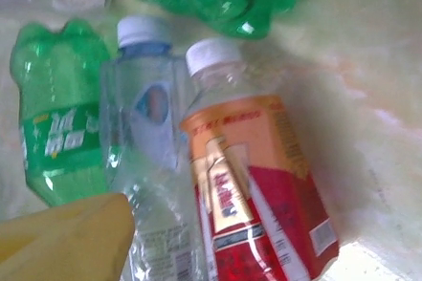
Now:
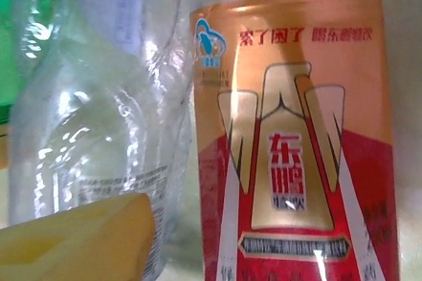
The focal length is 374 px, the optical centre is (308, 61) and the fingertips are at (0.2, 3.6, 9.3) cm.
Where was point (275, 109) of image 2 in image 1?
[213, 162]
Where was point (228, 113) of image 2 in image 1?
[195, 171]
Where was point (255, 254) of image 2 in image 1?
[221, 248]
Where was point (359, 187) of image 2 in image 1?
[267, 196]
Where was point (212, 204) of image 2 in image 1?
[199, 226]
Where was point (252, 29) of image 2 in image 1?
[197, 126]
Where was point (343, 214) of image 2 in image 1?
[256, 210]
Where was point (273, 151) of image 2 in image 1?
[216, 185]
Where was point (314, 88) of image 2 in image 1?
[229, 146]
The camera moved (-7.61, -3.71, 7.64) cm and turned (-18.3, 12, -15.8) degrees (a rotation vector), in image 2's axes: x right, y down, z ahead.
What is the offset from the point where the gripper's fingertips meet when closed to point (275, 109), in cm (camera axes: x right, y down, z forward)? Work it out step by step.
Match in image 1: (213, 162)
Lens distortion: small
Corrected for the turn = (213, 162) rotated by (18.3, -12, 15.8) degrees = (118, 2)
Parallax in x = 118 - 275 = -157 px
Pixels from centre = 118 - 308 = -190 px
Depth = (focal length * move right - pixels from centre * move ahead) / parallax = (374 * (-7.61) - (-190) * 7.64) / (-157) = (-2846.14 - (-1451.6)) / (-157) = -1394.54 / (-157) = 8.9 cm
Right of the camera = (x - centre x) * depth / focal length = (275 - 308) * 8.9 / 374 = -0.8 cm
Down from the camera = (y - centre y) * depth / focal length = (109 - 61) * 8.9 / 374 = 1.1 cm
Offset = (right, down, depth) - fingertips = (-0.8, 1.1, 8.9) - (0.2, 3.6, 9.3) = (-1.0, -2.5, -0.4) cm
Between the fingers? no
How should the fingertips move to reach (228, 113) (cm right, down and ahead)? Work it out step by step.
Match in image 1: (195, 171)
Lens distortion: small
Corrected for the turn = (195, 171) rotated by (18.3, -12, 15.8) degrees = (96, 6)
Parallax in x = 96 - 228 = -132 px
Pixels from centre = 96 - 308 = -212 px
Depth = (focal length * move right - pixels from centre * move ahead) / parallax = (374 * (-7.61) - (-212) * 7.64) / (-132) = (-2846.14 - (-1619.68)) / (-132) = -1226.46 / (-132) = 9.3 cm
Right of the camera = (x - centre x) * depth / focal length = (228 - 308) * 9.3 / 374 = -2.0 cm
Down from the camera = (y - centre y) * depth / focal length = (113 - 61) * 9.3 / 374 = 1.3 cm
Offset = (right, down, depth) - fingertips = (-2.0, 1.3, 9.3) - (0.2, 3.6, 9.3) = (-2.2, -2.3, 0.0) cm
Between the fingers? no
